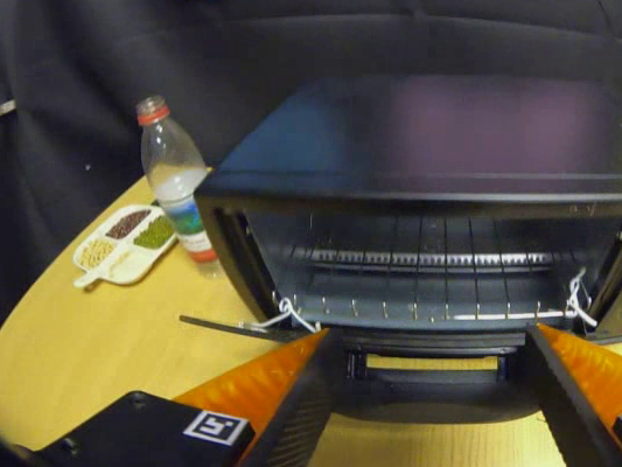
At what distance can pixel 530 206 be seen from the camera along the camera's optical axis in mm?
160

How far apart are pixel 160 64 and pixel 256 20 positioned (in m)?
0.209

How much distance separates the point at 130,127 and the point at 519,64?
2.437 feet

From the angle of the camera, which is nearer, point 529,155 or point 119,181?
point 529,155

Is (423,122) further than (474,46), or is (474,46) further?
(474,46)

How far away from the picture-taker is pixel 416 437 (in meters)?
0.246

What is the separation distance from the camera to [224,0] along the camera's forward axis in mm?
500

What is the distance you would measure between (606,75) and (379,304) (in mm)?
556

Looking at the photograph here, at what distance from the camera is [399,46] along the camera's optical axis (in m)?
0.495

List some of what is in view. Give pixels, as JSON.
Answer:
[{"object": "wire rack", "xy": [427, 260]}]

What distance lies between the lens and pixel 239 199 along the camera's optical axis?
0.688 feet

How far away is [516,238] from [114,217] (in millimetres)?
578

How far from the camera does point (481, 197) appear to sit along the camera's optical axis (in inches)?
6.53

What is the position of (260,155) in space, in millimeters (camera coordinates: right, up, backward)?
(-33, 54, -236)

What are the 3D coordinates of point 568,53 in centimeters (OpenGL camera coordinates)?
(38.4, 31.9, -42.7)

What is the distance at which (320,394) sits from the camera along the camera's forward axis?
0.124 meters

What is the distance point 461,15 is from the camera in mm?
438

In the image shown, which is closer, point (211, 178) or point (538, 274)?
point (211, 178)
